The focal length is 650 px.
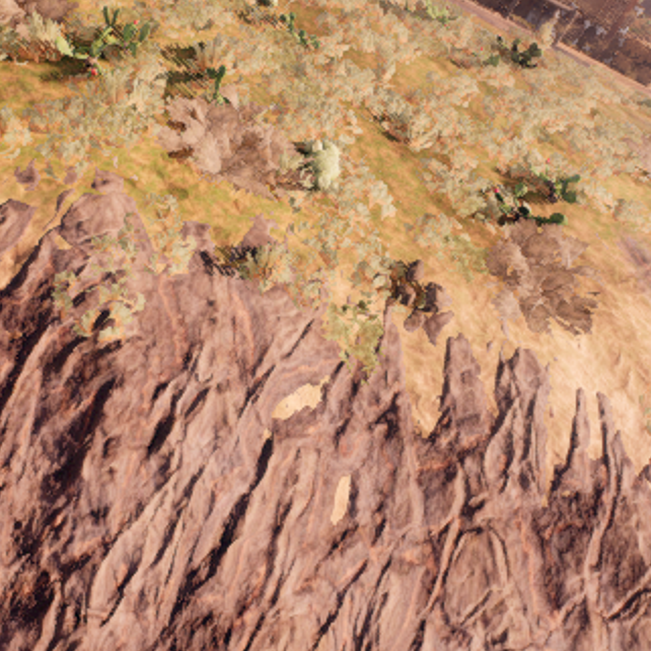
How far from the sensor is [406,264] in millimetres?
6569

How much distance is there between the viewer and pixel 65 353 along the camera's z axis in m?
4.95

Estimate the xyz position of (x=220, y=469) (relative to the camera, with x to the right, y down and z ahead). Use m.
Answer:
(-0.84, 1.10, 5.19)

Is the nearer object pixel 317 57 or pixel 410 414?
pixel 410 414

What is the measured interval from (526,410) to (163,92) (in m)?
4.84

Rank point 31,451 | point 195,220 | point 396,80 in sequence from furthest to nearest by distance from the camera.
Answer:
point 396,80 > point 195,220 > point 31,451

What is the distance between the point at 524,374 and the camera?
6.47 metres

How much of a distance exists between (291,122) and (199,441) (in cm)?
385

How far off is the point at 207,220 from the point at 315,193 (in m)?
1.28

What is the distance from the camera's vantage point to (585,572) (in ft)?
19.7

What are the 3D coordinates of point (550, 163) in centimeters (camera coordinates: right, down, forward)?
(309, -229, 915)

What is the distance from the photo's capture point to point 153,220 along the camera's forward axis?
5543 millimetres

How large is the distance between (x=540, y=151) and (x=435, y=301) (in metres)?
4.32

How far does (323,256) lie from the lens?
6140 millimetres

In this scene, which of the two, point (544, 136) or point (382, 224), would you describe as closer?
point (382, 224)

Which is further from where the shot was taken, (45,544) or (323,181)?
(323,181)

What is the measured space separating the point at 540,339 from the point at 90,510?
14.7 feet

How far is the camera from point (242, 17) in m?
8.64

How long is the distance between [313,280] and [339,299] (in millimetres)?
293

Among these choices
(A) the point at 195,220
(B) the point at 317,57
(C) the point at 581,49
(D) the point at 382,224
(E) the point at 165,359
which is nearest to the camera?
(E) the point at 165,359

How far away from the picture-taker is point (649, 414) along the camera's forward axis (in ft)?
22.6

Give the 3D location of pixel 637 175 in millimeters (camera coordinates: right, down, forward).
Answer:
(4555, -2258, 9851)

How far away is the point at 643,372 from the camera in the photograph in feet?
23.7
